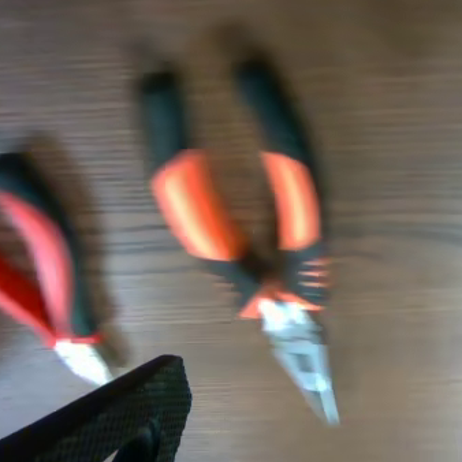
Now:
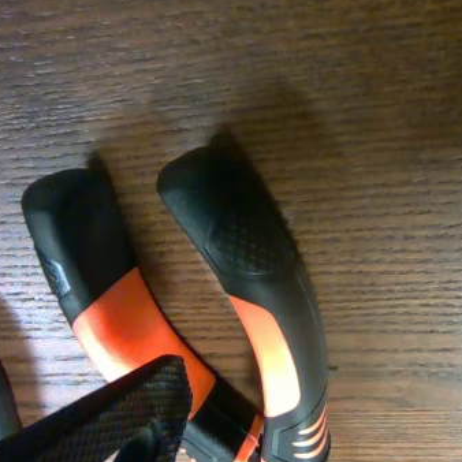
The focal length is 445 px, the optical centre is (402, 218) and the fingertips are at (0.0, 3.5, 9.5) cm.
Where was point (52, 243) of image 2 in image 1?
[161, 122]
